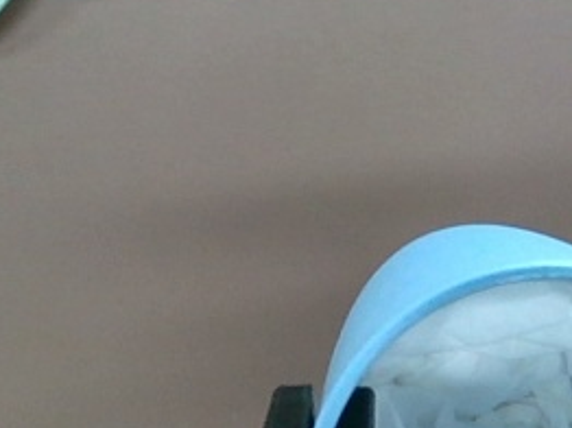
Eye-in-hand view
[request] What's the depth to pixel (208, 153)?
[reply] 48.9 cm
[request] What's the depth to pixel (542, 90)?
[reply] 45.5 cm
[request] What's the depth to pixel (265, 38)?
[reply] 47.0 cm
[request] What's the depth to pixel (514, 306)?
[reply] 17.0 cm
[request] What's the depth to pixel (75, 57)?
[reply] 48.6 cm
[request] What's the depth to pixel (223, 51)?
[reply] 47.4 cm
